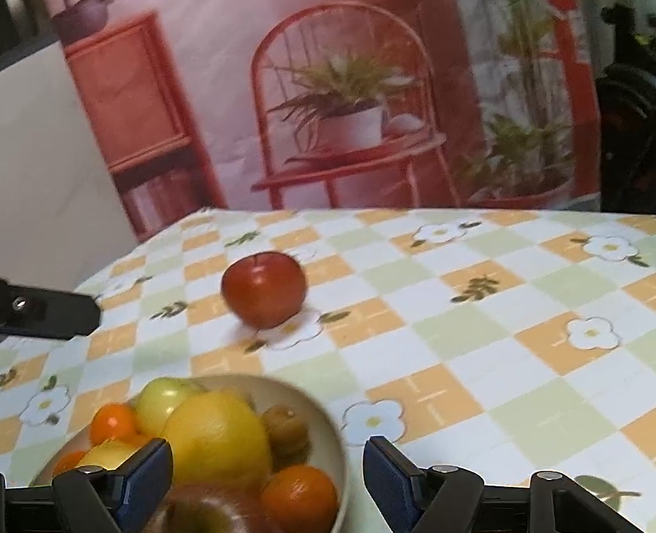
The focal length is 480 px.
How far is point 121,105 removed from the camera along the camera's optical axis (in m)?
0.89

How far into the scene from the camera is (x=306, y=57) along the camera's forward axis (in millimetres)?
953

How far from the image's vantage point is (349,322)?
0.38 meters

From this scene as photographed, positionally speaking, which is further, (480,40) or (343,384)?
(480,40)

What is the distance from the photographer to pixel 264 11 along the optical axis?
2.937 feet

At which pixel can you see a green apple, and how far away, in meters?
[161,398], 0.262 meters

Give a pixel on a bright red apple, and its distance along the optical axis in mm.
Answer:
(265, 288), 369 mm

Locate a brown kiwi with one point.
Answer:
(286, 430)

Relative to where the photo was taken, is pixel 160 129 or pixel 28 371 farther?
pixel 160 129

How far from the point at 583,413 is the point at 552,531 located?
0.676ft

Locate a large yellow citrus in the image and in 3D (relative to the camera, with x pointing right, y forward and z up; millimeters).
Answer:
(219, 440), at (-51, 211, -82)

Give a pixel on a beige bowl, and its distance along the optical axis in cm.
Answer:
(335,450), 22.8 cm

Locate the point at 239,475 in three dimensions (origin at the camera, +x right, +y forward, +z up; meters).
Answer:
(-0.040, 0.206, -0.097)

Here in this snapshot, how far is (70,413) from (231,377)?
0.17m

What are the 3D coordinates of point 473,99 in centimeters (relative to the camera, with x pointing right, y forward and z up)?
(35.6, 107.2, 40.8)

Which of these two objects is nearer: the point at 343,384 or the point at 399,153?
the point at 343,384

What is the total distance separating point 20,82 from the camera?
1.05 metres

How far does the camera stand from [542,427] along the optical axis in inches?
9.20

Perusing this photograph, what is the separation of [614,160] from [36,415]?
147.6cm

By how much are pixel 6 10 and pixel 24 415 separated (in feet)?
4.60

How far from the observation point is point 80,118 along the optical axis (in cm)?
113.2

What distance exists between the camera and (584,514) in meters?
0.07
